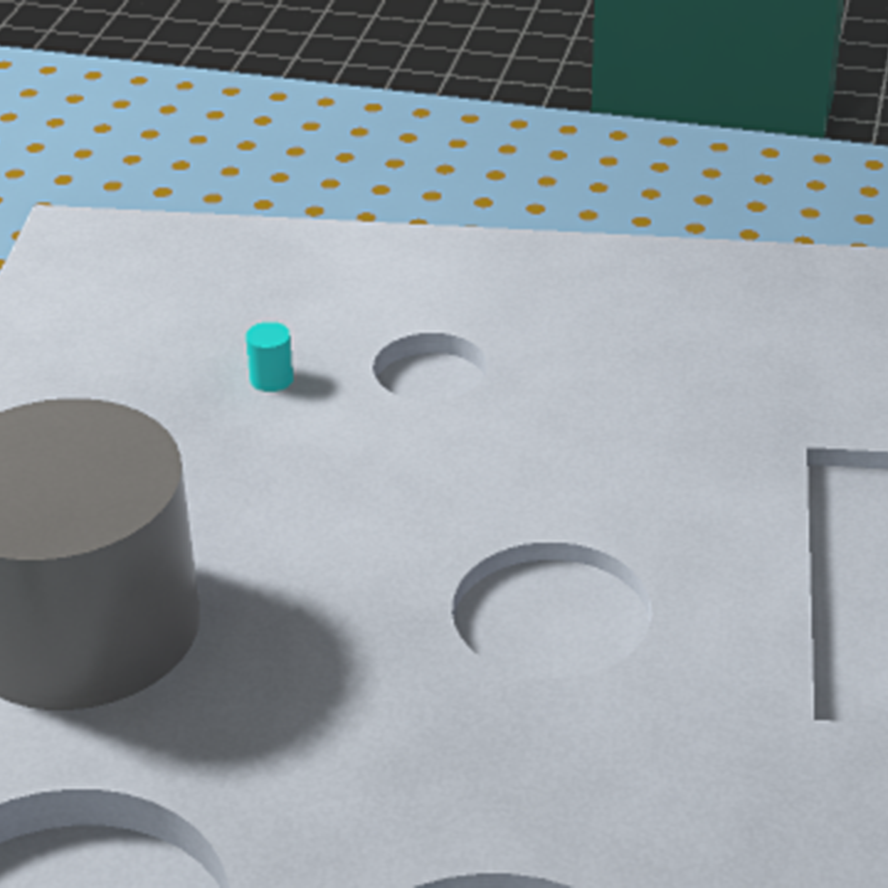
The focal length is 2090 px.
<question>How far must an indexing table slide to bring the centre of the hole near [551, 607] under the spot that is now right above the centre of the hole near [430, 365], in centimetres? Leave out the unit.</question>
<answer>6.2</answer>
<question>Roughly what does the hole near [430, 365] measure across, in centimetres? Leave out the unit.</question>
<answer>1.9</answer>
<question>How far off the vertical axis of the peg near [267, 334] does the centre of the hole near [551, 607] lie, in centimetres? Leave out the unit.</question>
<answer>7.1</answer>
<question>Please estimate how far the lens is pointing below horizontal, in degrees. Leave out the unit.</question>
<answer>38</answer>
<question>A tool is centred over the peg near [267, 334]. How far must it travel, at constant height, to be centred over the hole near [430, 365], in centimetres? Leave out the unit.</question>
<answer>2.6</answer>
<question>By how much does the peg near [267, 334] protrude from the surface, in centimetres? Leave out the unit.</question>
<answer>0.9</answer>
